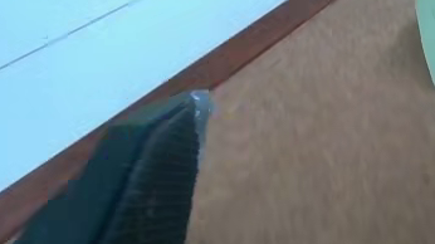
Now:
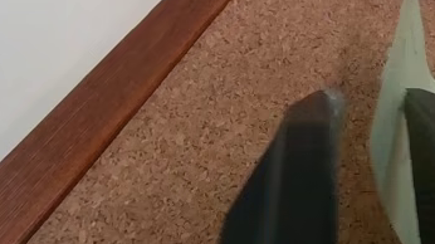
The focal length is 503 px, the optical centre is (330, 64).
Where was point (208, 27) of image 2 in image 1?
out of view
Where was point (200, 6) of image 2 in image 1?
out of view
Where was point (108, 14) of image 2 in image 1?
out of view
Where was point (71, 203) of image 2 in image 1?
[279, 48]
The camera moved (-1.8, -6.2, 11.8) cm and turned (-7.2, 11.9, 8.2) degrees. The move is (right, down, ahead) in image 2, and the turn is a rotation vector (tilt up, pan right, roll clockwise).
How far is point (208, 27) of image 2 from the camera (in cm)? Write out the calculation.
Same point in image 1: out of view, so can't triangulate
Estimated depth ≈ 15.4 cm
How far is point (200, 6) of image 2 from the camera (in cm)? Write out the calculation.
Same point in image 1: out of view, so can't triangulate
Estimated depth ≈ 15.7 cm
